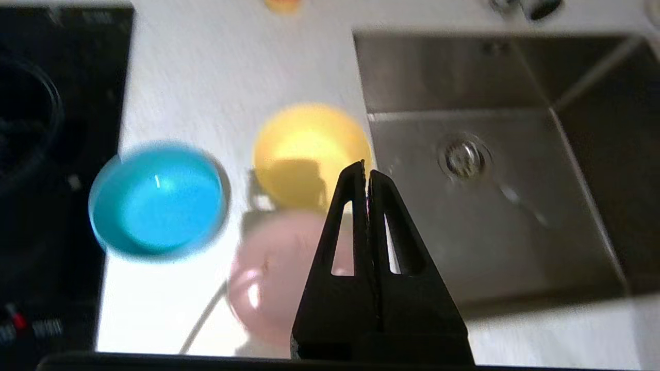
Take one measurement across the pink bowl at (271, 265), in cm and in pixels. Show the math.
Actual span: about 11.1 cm
Endpoints: (252, 334), (287, 212)
Span in pixels = sqrt((287 - 252)^2 + (334 - 212)^2) = 127 px
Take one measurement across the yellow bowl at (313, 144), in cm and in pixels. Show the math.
Actual span: about 12.4 cm
Endpoints: (269, 199), (341, 111)
Span in pixels = sqrt((341 - 269)^2 + (199 - 111)^2) = 114 px
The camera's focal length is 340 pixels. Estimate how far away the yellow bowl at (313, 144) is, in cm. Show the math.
Distance = focal length * actual span / span in pixels = 340 * 12.4 / 114 = 37.0 cm
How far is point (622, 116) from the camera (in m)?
0.614
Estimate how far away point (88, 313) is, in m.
0.311
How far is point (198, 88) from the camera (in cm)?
40.9
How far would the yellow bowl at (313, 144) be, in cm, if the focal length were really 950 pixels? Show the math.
Distance = focal length * actual span / span in pixels = 950 * 12.4 / 114 = 103.3 cm
